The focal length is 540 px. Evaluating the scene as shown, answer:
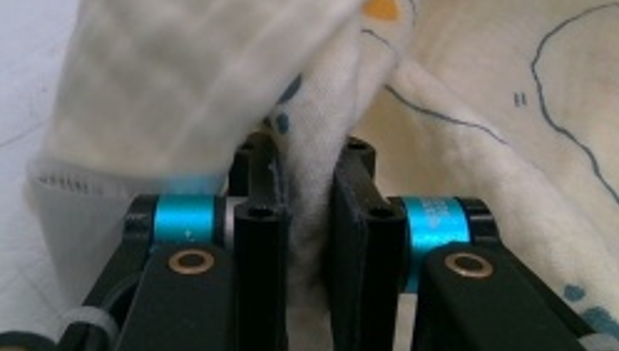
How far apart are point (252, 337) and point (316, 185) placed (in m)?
0.028

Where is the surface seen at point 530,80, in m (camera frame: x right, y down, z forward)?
(0.070, -0.031, 0.182)

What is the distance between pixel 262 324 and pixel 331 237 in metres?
0.021

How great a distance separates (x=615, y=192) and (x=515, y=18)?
0.067m

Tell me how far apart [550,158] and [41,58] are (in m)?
0.157

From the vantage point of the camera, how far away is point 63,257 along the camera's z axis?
100mm

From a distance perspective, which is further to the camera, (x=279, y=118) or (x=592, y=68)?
(x=592, y=68)

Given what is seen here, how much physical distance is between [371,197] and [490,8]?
0.443 feet

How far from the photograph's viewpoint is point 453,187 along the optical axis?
0.131 m

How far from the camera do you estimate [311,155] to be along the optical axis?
9.3cm

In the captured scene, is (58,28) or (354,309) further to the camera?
(58,28)

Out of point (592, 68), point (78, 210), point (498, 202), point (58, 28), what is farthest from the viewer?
point (592, 68)

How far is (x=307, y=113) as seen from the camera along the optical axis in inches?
3.60

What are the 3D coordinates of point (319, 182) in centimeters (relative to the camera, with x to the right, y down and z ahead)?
(0.1, 0.1, 9.4)

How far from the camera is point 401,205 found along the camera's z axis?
8.4cm

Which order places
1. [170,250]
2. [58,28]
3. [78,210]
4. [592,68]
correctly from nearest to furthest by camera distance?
[170,250], [78,210], [58,28], [592,68]

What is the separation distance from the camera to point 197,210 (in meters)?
0.082

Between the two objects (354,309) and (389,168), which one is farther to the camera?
(389,168)

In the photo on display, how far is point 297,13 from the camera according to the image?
0.088m

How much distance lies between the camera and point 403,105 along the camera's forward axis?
144 millimetres

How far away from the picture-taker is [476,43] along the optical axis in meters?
0.186

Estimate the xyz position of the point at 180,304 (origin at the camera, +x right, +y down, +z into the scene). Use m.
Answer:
(-0.015, 0.015, 0.062)

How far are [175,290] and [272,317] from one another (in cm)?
2.0
